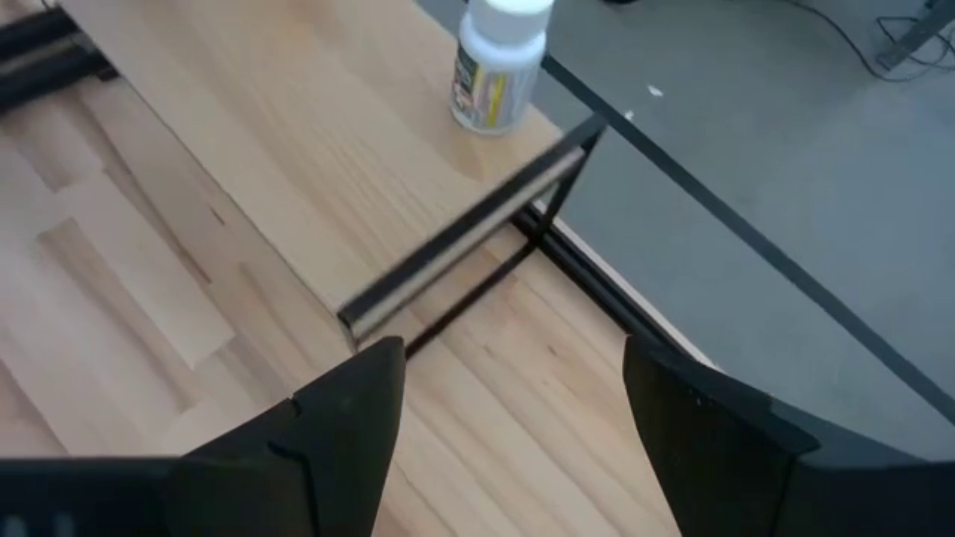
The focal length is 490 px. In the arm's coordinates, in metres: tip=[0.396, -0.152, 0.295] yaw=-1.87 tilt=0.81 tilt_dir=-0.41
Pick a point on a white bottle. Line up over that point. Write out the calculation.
White bottle: at (502, 38)
Going straight down, the gripper lands at: (445, 460)
Error right in the picture ≈ 0.011 m
Error up in the picture ≈ 0.187 m
Picture right, in the arm's axes = (cos(yaw), sin(yaw)) = (cos(-1.87), sin(-1.87)) = (-0.295, -0.956)
Picture up, in the arm's axes = (-sin(yaw), cos(yaw)) = (0.956, -0.295)
Move = error right * picture right + error up * picture up = 0.011 * (-0.295, -0.956) + 0.187 * (0.956, -0.295) = (0.176, -0.066) m
Target = tip + move = (0.396, -0.152) + (0.176, -0.066) = (0.572, -0.218) m
Distance to move = sqrt(0.176^2 + (-0.066)^2) = 0.188 m
Lined up to begin with (within 0.02 m)? 0.188 >= 0.02, so no
